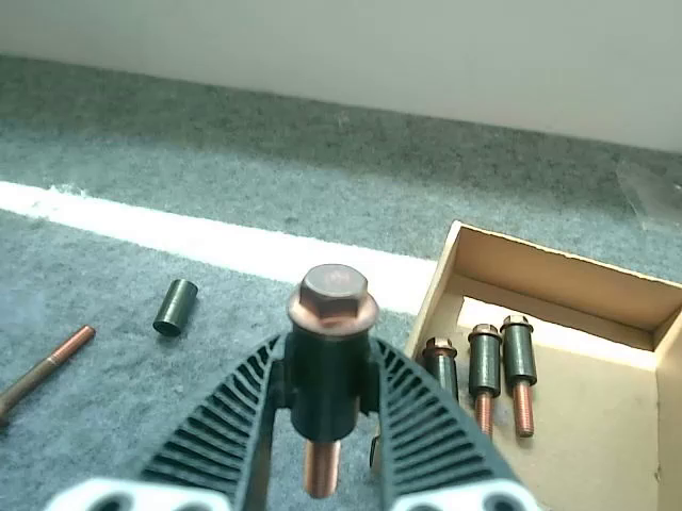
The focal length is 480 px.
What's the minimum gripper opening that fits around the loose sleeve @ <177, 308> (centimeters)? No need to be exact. About 2 centimetres
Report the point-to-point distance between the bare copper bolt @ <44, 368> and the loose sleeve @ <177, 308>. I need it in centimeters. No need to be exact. About 8 centimetres
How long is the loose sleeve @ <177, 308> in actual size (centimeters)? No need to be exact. About 4 centimetres
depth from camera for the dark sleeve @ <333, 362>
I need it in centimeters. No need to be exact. About 11 centimetres
